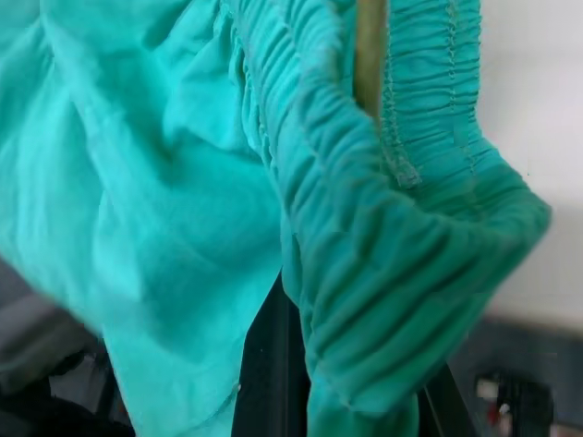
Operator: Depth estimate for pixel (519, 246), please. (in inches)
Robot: 3.1 in.
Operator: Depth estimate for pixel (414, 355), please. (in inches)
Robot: 2.8 in.
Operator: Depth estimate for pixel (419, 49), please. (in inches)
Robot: 4.2 in.
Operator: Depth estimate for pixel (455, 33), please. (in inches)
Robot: 4.1 in.
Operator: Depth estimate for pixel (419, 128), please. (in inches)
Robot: 4.0 in.
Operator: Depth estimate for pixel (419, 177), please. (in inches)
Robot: 3.5 in.
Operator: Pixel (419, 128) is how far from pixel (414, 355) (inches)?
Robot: 2.4 in.
